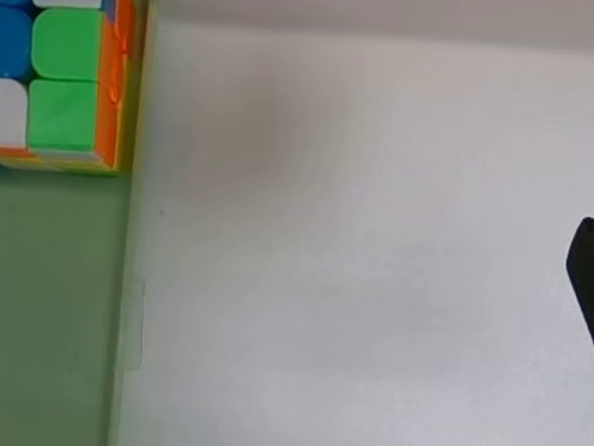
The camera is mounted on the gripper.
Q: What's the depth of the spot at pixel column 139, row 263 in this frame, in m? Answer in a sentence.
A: From the viewpoint of this photo, the spot at pixel column 139, row 263 is 0.260 m away.
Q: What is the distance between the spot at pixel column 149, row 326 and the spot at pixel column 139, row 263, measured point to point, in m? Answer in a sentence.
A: The 3D distance between the spot at pixel column 149, row 326 and the spot at pixel column 139, row 263 comes to 0.022 m.
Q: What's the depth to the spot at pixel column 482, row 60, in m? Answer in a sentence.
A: The spot at pixel column 482, row 60 is at a depth of 0.280 m.
